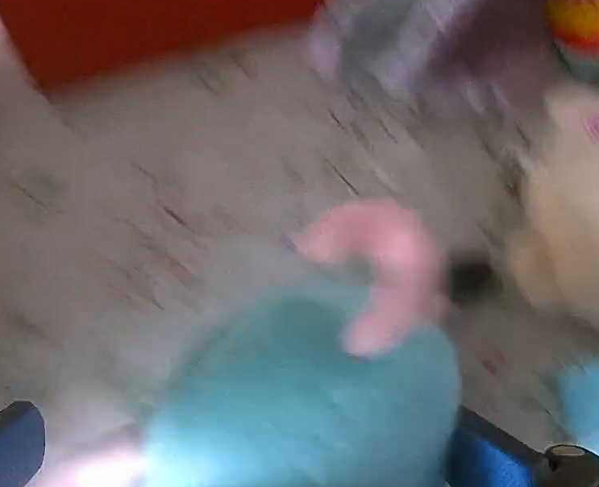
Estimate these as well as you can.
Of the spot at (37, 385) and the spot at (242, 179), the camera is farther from the spot at (242, 179).
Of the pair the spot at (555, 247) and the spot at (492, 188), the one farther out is the spot at (492, 188).
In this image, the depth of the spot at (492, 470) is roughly 104 mm.
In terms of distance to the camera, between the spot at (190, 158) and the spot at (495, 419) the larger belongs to the spot at (190, 158).
